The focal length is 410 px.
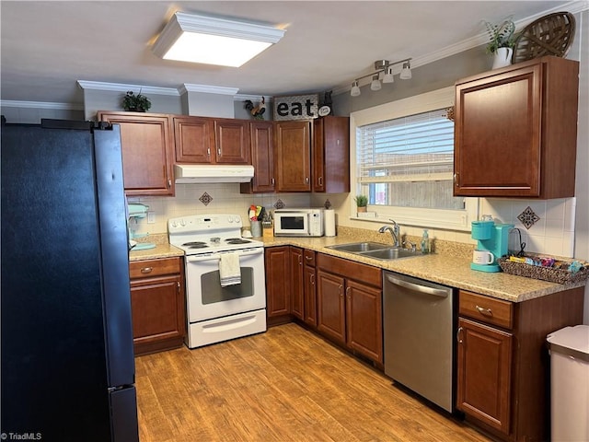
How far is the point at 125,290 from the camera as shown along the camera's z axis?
133 cm

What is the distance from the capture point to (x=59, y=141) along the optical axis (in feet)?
3.92

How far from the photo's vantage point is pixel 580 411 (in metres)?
1.99

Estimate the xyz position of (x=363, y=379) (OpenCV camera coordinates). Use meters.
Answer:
(0.51, 1.17, 3.02)

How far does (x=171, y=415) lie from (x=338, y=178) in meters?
2.60

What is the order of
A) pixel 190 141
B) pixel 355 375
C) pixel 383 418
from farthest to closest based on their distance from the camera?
pixel 190 141, pixel 355 375, pixel 383 418

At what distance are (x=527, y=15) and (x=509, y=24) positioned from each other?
10cm

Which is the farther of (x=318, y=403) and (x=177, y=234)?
(x=177, y=234)

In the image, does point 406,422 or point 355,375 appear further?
point 355,375

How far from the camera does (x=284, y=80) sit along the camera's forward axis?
12.5 ft

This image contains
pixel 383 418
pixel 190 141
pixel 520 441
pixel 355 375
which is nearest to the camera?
pixel 520 441

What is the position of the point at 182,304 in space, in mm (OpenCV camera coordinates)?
(-987, 735, 3627)

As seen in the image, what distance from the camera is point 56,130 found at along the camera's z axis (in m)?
1.19

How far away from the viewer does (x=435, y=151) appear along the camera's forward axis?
10.9 feet

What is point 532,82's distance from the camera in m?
2.18

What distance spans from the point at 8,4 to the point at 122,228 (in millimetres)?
1624

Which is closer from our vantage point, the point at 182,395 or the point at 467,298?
the point at 467,298

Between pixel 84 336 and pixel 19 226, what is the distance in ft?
1.24

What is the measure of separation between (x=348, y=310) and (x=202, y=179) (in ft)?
6.12

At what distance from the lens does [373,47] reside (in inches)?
115

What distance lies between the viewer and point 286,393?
2863 millimetres

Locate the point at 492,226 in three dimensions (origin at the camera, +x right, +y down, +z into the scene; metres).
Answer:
(1.23, 0.04, 2.55)

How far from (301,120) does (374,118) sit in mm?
820
